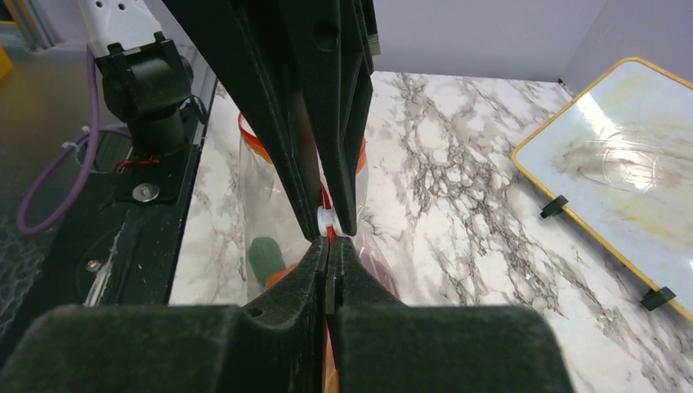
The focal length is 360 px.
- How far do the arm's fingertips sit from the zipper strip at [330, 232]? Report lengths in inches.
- 0.2 in.
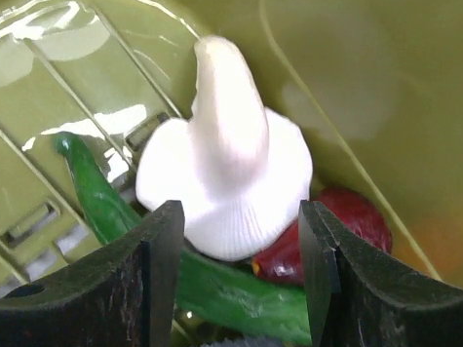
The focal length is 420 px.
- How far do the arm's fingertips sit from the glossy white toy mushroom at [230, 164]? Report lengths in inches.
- 1.3 in.
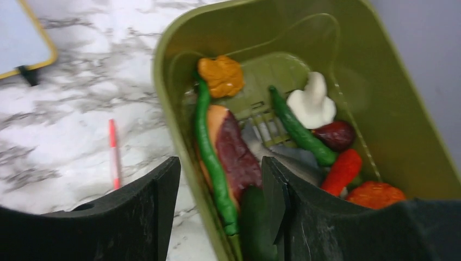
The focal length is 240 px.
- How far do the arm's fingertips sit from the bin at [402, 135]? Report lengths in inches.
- 10.8 in.
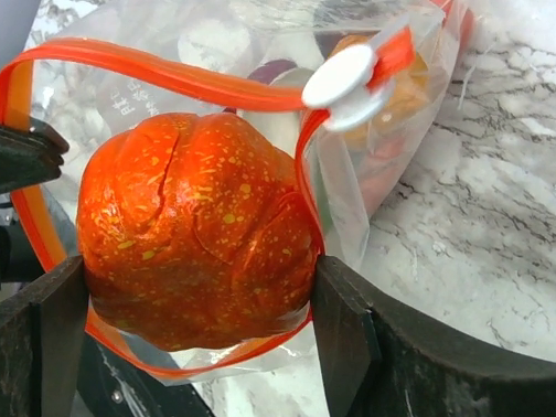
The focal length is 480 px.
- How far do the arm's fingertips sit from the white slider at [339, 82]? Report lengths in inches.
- 2.7 in.
